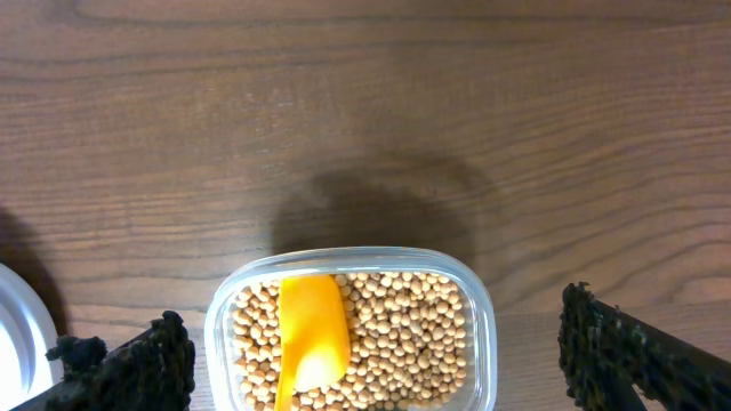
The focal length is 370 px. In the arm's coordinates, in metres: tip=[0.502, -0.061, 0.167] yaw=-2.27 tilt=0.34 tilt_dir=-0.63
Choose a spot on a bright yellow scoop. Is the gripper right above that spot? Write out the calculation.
Bright yellow scoop: pixel (313, 325)
Spot straight below the gripper: (367, 251)
Offset right in the image ≈ -0.028 m
Offset up in the image ≈ -0.038 m
Image right, in the arm's axes = (cos(yaw), sin(yaw)) = (cos(-2.27), sin(-2.27)) = (-0.644, -0.765)
Image up, in the arm's axes = (-sin(yaw), cos(yaw)) = (0.765, -0.644)
Move = offset right × image right + offset up × image up = -0.028 × (-0.644, -0.765) + (-0.038) × (0.765, -0.644) = (-0.011, 0.046) m
New position = tip + move = (0.502, -0.061) + (-0.011, 0.046) = (0.491, -0.015) m
Length of the move = √((-0.011)² + 0.046²) = 0.047 m
Lined up (within 0.02 m)? 0.047 ≥ 0.02, so no
